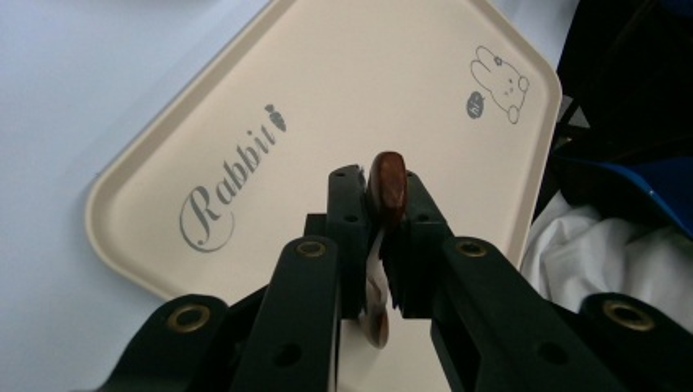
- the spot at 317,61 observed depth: 25.6 cm
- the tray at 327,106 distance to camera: 25.0 cm
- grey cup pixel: Not in this picture
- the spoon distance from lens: 8.7 cm
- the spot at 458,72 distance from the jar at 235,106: Jar not found
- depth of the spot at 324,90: 25.3 cm
